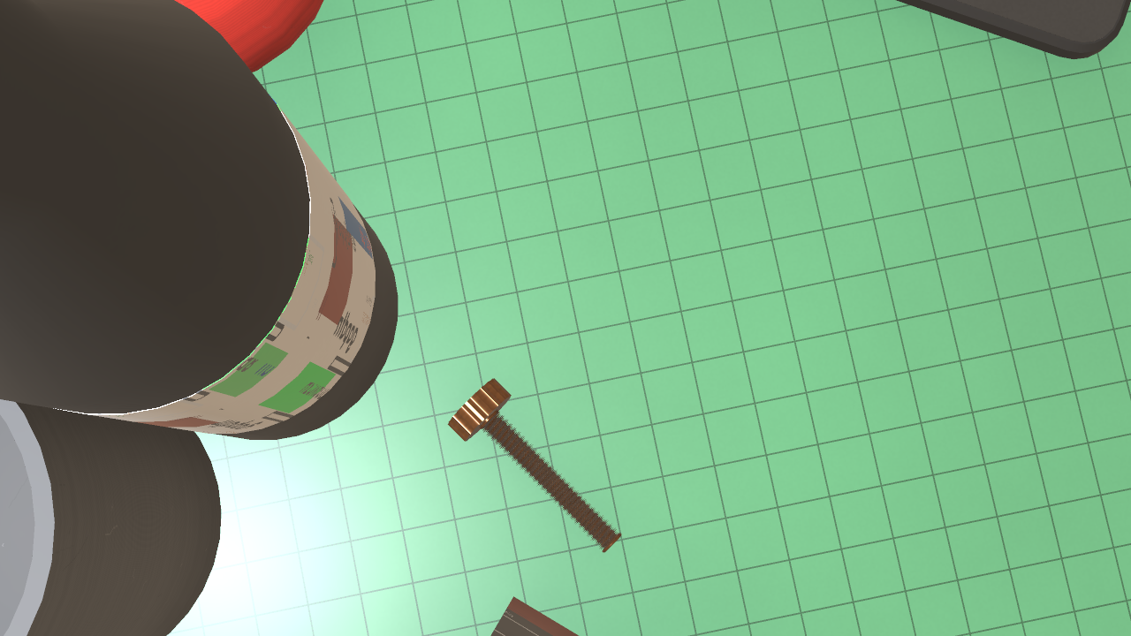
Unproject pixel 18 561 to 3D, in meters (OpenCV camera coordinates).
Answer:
(-0.120, 0.054, 0.333)

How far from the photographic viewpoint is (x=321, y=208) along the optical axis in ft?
0.782

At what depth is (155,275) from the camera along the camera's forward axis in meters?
0.186

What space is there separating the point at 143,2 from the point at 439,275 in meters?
0.152

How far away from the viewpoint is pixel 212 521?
0.329m

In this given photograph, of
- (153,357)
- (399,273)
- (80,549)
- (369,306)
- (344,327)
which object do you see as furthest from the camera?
(399,273)

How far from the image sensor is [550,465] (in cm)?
33.8

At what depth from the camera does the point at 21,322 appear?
0.592ft

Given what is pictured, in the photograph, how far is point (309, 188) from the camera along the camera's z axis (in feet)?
0.753

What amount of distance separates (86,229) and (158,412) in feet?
0.214

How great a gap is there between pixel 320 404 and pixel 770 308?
0.342ft

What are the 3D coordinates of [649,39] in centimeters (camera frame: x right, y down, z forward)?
(2.0, -6.5, 34.9)

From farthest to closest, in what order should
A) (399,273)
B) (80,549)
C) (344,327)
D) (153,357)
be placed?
(399,273) > (344,327) > (80,549) > (153,357)

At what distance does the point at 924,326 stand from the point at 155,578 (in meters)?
0.175

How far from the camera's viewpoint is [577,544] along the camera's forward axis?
13.24 inches

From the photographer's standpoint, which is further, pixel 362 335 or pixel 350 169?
pixel 350 169

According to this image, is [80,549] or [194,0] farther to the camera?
[194,0]

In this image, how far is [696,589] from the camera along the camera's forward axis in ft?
1.099

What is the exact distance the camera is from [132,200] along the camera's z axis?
176 millimetres

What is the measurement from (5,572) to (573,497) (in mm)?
126

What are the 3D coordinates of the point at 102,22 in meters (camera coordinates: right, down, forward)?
(-0.055, -0.035, 0.179)

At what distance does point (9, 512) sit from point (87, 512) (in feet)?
0.328
